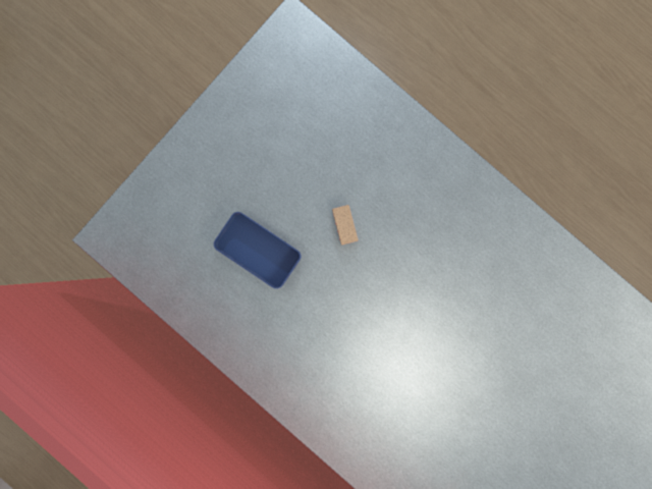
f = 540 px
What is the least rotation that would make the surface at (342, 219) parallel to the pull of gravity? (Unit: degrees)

90

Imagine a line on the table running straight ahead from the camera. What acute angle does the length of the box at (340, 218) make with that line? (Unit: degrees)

15

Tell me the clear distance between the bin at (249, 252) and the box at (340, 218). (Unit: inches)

3.3

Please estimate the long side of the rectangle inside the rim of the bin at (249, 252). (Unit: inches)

6.1

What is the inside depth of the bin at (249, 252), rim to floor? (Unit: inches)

1.3

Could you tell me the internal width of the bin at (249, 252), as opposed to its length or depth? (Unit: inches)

3.3

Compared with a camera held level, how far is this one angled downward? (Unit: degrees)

88

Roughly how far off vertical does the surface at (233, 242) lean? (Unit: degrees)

90

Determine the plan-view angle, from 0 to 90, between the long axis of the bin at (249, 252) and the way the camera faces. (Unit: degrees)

57

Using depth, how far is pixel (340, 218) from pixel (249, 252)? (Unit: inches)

7.8

